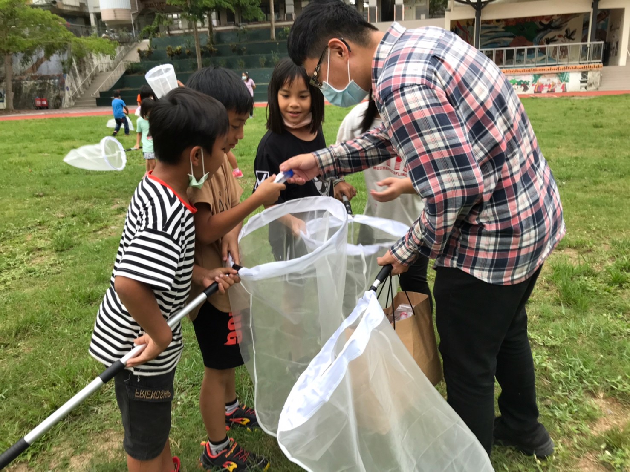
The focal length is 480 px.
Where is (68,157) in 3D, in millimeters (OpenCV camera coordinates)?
(-3208, -1019, 6297)

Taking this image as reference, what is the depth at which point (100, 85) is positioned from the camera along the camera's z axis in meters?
27.6

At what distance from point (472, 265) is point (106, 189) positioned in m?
5.69

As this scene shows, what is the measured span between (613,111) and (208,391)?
12211mm

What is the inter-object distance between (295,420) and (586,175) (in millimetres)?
5603

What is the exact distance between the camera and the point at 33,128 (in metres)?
13.6

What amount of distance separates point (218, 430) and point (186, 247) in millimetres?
823

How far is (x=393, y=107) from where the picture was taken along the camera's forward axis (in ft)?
4.05

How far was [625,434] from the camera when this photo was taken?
1884 millimetres

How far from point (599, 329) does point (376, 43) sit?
2044 mm

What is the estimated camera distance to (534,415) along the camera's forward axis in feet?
6.07

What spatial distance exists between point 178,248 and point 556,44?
80.1 feet

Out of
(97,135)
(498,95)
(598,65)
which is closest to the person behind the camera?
(498,95)

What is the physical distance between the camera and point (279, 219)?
72.8 inches

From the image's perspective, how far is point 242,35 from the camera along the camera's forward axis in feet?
102

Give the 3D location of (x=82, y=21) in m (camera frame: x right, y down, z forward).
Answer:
(-18.26, -16.83, 37.88)

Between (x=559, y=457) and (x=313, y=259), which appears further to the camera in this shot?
(x=559, y=457)

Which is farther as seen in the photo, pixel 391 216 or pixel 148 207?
pixel 391 216

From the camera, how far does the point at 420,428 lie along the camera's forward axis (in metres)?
1.43

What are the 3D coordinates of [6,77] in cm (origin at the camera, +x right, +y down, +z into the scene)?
(-1420, -731, 2225)

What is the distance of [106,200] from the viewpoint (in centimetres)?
570

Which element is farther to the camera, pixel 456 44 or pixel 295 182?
pixel 295 182

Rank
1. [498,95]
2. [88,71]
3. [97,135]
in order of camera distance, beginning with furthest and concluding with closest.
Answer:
[88,71] → [97,135] → [498,95]
